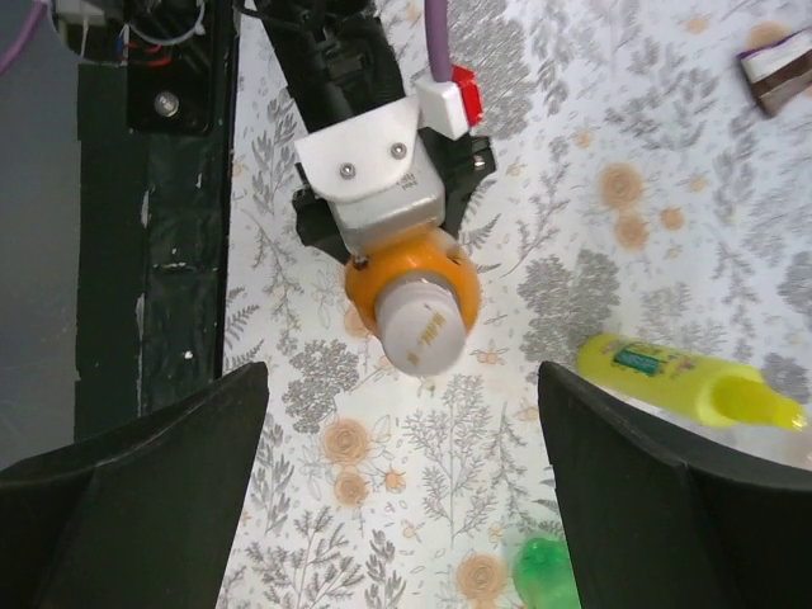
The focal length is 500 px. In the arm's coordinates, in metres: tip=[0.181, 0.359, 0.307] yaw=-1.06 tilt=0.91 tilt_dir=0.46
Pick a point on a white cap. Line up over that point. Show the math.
White cap: at (421, 324)
Where the gripper would land: (397, 366)
Gap right in the image ≈ 0.007 m
Gap up in the image ≈ 0.015 m
Image right, in the arm's axes = (cos(yaw), sin(yaw)) = (cos(-1.06), sin(-1.06)) = (0.489, -0.872)
Image up, in the arm's axes = (-sin(yaw), cos(yaw)) = (0.872, 0.489)
Move = gap right · image right + gap up · image up = 0.007 · (0.489, -0.872) + 0.015 · (0.872, 0.489) = (0.017, 0.001) m
New position = tip + move = (0.181, 0.359) + (0.017, 0.001) = (0.198, 0.360) m
Distance to move = √(0.017² + 0.001²) = 0.017 m
Lined up before the move (within 0.02 m)? 0.017 < 0.02, so yes
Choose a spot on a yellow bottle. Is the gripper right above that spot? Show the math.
Yellow bottle: at (714, 392)
Where the gripper would land: (397, 366)
Gap right in the image ≈ 0.177 m
Gap up in the image ≈ -0.021 m
Image right, in the arm's axes = (cos(yaw), sin(yaw)) = (cos(-1.06), sin(-1.06)) = (0.489, -0.872)
Image up, in the arm's axes = (-sin(yaw), cos(yaw)) = (0.872, 0.489)
Move = gap right · image right + gap up · image up = 0.177 · (0.489, -0.872) + (-0.021) · (0.872, 0.489) = (0.068, -0.165) m
New position = tip + move = (0.181, 0.359) + (0.068, -0.165) = (0.249, 0.194) m
Distance to move = √(0.068² + (-0.165)²) = 0.178 m
Lined up (within 0.02 m)? 0.178 ≥ 0.02, so no
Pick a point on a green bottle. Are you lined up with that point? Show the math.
Green bottle: at (542, 567)
Where the gripper would land: (397, 366)
Gap right in the image ≈ 0.130 m
Gap up in the image ≈ -0.182 m
Image right, in the arm's axes = (cos(yaw), sin(yaw)) = (cos(-1.06), sin(-1.06)) = (0.489, -0.872)
Image up, in the arm's axes = (-sin(yaw), cos(yaw)) = (0.872, 0.489)
Move = gap right · image right + gap up · image up = 0.130 · (0.489, -0.872) + (-0.182) · (0.872, 0.489) = (-0.095, -0.202) m
New position = tip + move = (0.181, 0.359) + (-0.095, -0.202) = (0.086, 0.157) m
Distance to move = √((-0.095)² + (-0.202)²) = 0.223 m
Lined up (within 0.02 m)? 0.223 ≥ 0.02, so no
